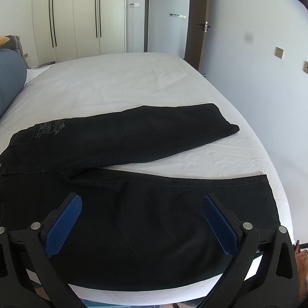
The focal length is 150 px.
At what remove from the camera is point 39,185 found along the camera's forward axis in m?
0.308

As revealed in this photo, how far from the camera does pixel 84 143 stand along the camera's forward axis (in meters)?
0.414

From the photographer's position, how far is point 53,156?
0.369 m

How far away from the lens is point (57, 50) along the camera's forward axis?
1775mm
